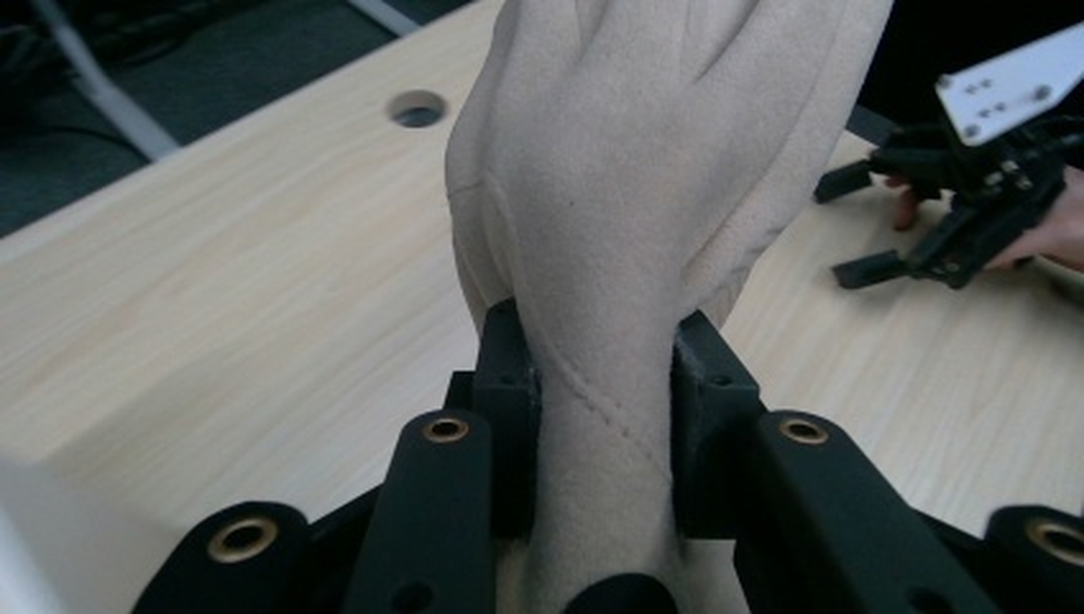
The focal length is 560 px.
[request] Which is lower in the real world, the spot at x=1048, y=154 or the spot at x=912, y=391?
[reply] the spot at x=912, y=391
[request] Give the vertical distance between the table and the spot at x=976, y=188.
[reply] about 8.1 centimeters
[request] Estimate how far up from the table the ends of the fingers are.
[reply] about 20.5 centimeters
